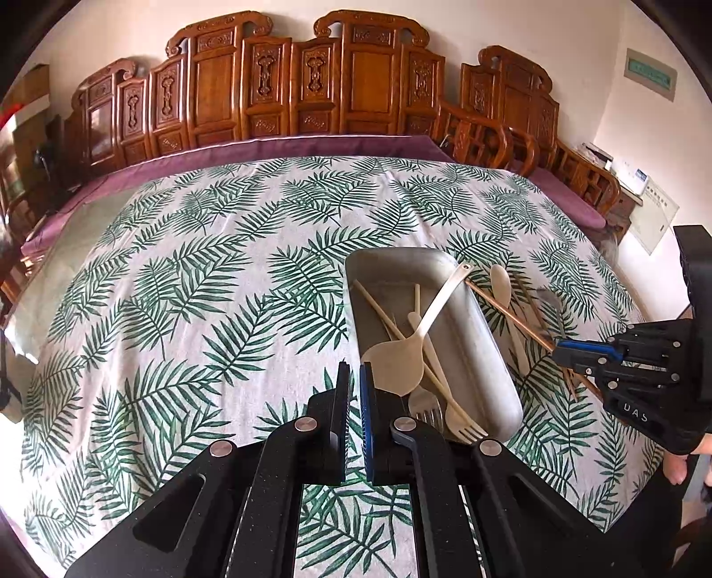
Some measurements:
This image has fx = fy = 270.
Q: Which of the spot at (x=547, y=148) and the spot at (x=180, y=213) is the camera farther from?
Options: the spot at (x=547, y=148) | the spot at (x=180, y=213)
A: the spot at (x=547, y=148)
Q: distance camera the spot at (x=501, y=343)
Options: 15 cm | 28 cm
A: 28 cm
Q: Of the spot at (x=506, y=142) and the spot at (x=256, y=121), which sits deeper in the scene?
Options: the spot at (x=506, y=142) | the spot at (x=256, y=121)
A: the spot at (x=256, y=121)
Q: At what distance from the camera does the spot at (x=573, y=356) appear?
Options: 33 cm | 16 cm
A: 16 cm
